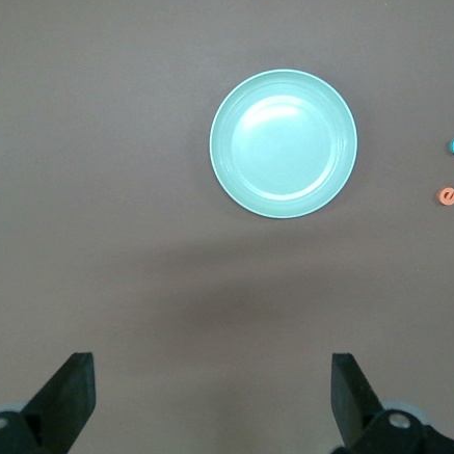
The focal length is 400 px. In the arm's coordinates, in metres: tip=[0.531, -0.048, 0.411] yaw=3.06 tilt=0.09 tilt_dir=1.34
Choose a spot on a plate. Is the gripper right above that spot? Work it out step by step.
Plate: at (283, 132)
Where the gripper would land: (235, 204)
Offset right in the image ≈ 0.067 m
Offset up in the image ≈ 0.096 m
Image right, in the arm's axes = (cos(yaw), sin(yaw)) = (cos(3.06), sin(3.06)) = (-0.997, 0.082)
Image up, in the arm's axes = (-sin(yaw), cos(yaw)) = (-0.082, -0.997)
Move = offset right * image right + offset up * image up = 0.067 * (-0.997, 0.082) + 0.096 * (-0.082, -0.997) = (-0.075, -0.090) m
Goal = tip + move = (0.531, -0.048) + (-0.075, -0.090) = (0.456, -0.138) m
Length of the move = sqrt((-0.075)^2 + (-0.090)^2) = 0.117 m
Lined up (within 0.02 m)? 0.117 >= 0.02, so no
